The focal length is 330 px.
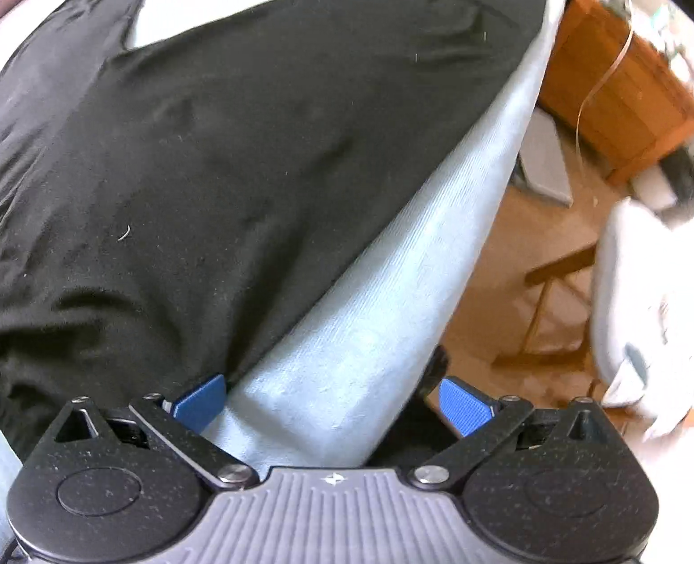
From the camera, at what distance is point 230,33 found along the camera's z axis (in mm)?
217

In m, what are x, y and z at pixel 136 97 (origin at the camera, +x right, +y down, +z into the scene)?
(-0.160, -0.146, 0.190)

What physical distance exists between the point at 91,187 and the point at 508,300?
0.825 meters

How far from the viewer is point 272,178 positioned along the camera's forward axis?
185 mm

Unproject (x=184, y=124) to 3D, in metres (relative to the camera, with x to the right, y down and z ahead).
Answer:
(-0.108, -0.109, 0.188)

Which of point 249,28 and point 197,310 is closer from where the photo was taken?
point 197,310

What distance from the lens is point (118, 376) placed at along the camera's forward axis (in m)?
0.150

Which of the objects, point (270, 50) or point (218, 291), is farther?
point (270, 50)

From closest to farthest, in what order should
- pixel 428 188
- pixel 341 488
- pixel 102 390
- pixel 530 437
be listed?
pixel 341 488, pixel 530 437, pixel 102 390, pixel 428 188

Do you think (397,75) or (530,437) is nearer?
(530,437)

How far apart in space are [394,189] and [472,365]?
0.631 meters

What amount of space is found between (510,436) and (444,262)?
0.130 m

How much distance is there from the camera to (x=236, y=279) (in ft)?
0.552

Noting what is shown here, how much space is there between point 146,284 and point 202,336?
4.6 cm

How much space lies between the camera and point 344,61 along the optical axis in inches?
8.66

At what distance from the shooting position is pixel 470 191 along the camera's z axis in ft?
0.658

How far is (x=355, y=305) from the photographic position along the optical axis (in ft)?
0.585

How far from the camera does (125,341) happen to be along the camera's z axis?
0.155m

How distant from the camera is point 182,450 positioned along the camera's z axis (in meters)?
0.061

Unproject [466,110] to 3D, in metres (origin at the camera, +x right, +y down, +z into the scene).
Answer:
(0.092, -0.132, 0.219)

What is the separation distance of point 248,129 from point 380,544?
0.218m

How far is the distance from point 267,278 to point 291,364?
0.047m

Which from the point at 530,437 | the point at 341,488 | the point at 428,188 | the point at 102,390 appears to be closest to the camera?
the point at 341,488
